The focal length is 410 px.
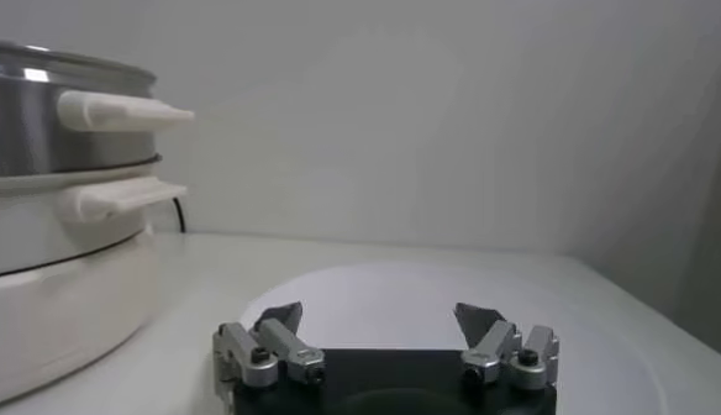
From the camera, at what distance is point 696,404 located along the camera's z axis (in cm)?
29.3

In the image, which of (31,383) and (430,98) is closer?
(31,383)

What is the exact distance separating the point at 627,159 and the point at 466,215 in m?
0.256

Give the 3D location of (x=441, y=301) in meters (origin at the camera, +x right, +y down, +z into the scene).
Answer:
(0.085, 0.100, 0.430)

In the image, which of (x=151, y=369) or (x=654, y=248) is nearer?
(x=151, y=369)

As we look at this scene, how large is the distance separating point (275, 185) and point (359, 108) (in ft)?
0.587

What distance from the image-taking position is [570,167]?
627 mm

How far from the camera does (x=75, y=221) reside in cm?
26.5

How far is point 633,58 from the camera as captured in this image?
0.591 meters

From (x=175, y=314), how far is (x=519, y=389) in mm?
341

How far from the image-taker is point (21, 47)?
22.9cm

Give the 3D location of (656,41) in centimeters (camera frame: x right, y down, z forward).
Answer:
(42.2, -23.7, 58.5)

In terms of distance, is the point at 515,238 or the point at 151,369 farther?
the point at 515,238

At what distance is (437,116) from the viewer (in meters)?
0.619

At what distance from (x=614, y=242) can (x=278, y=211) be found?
1.773 feet

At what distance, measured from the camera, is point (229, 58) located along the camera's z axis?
62.0cm

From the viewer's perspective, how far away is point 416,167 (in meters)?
0.636
